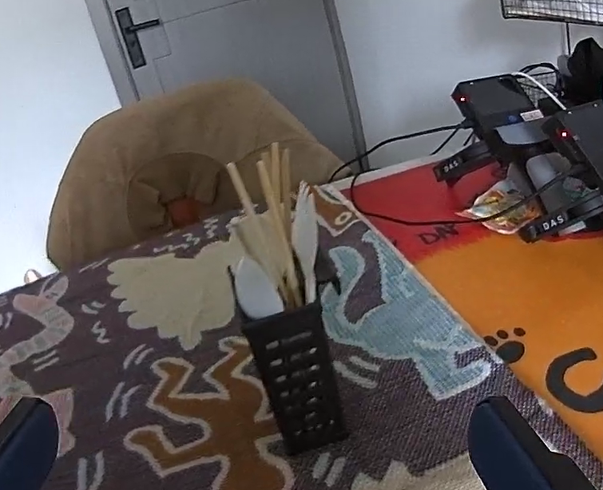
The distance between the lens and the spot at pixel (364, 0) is 1.47 metres.
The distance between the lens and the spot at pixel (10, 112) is 1.57 metres.
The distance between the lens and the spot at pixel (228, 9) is 1.65 metres.
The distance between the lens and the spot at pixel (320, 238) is 0.58 metres.
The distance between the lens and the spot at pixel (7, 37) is 1.44 metres.
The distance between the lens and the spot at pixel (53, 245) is 0.85 metres.
